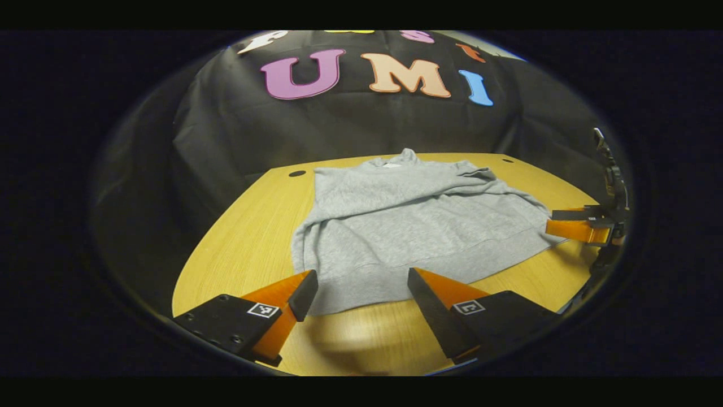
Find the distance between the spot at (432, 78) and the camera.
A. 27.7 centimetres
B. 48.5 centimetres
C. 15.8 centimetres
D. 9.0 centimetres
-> B
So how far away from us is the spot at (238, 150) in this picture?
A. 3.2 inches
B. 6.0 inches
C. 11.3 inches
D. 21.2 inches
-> D
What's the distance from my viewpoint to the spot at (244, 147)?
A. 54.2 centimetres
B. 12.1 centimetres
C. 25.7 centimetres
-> A
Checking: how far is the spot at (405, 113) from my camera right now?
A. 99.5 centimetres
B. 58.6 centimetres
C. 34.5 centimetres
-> B
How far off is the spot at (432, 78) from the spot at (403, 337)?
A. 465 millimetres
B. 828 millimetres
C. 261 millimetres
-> B
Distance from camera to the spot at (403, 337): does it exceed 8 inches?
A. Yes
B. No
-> B
